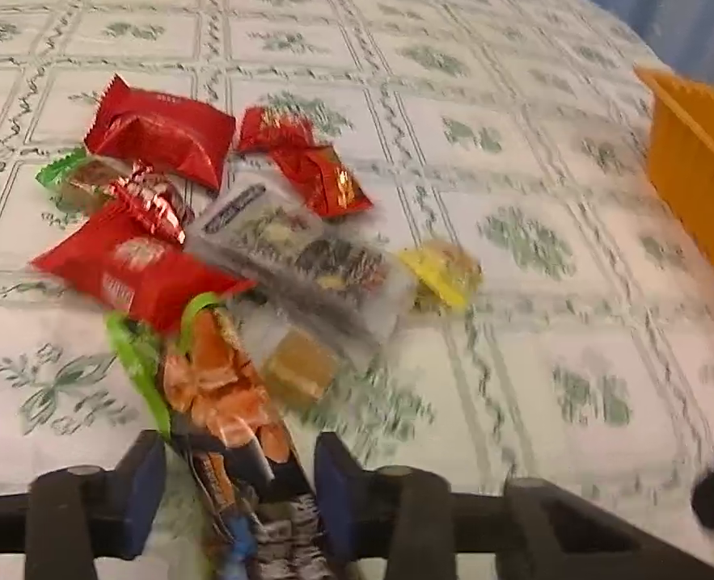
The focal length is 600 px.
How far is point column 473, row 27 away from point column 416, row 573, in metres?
From point column 473, row 27 to point column 416, row 573 it is 0.486 m.

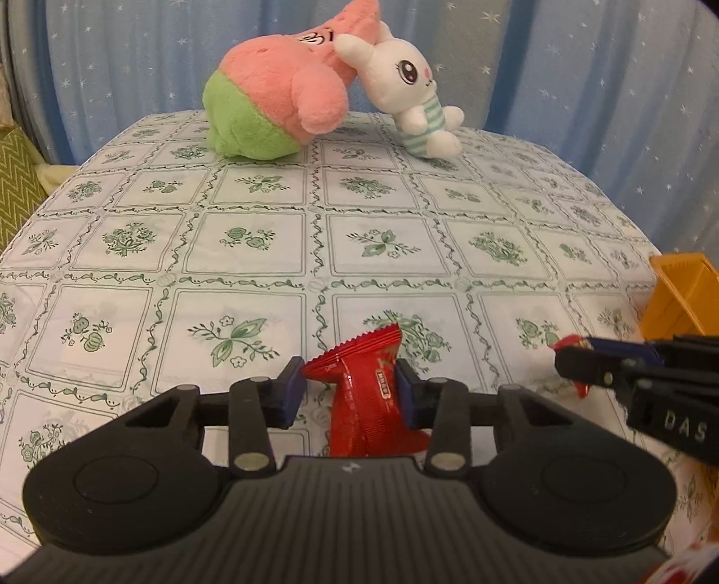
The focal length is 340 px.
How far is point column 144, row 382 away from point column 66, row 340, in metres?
From point column 144, row 382 to point column 66, row 340 it is 0.072 m.

